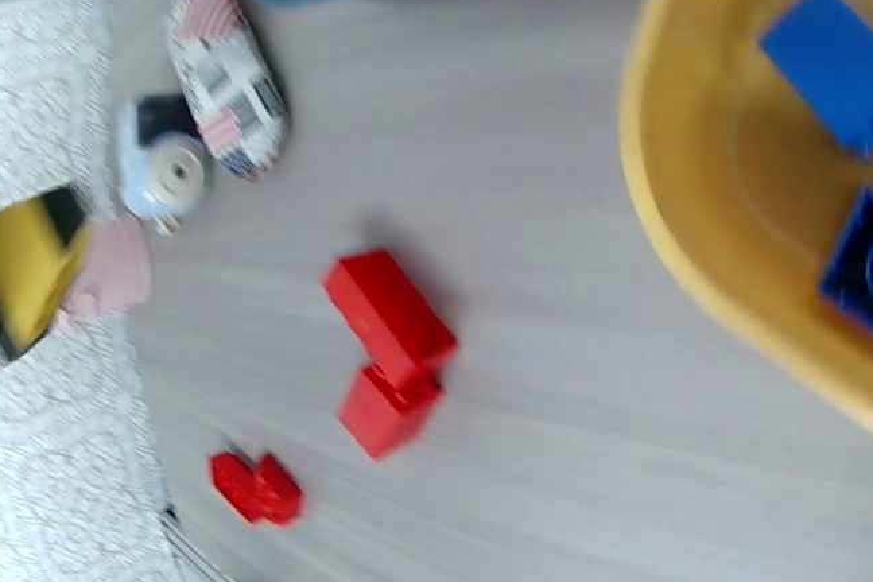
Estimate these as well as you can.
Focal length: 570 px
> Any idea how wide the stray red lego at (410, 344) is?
3.6 centimeters, roughly.
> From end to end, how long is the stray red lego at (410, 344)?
close to 6.6 centimeters
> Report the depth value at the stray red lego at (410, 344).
Its depth is about 24.6 centimeters.
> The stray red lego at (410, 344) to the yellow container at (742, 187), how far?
Roughly 15.0 centimeters in a straight line.
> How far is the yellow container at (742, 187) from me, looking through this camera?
I'd estimate 16.4 centimeters.
